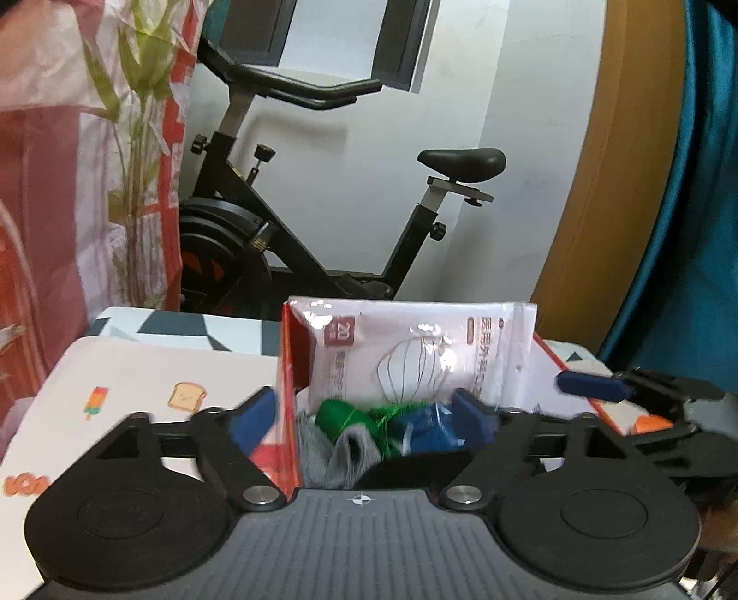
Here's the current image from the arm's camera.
Along the optical axis, point <447, 125> is offset behind the glossy white packet at <415, 355> by 69.7 centimetres.
Given point <167, 298> and point <395, 26>, the farther one from the lens is point <395, 26>.
For point <295, 202> versus point <437, 341>, the deeper object is point <295, 202>.
Relative to the camera, point <360, 244> sits at a depth of 119.6 centimetres.
Relative to the camera, point <460, 132> sits at a depth of 105.8 centimetres.
The distance separating the glossy white packet at <415, 355> and point <295, 202> is roughly 89.3 centimetres.
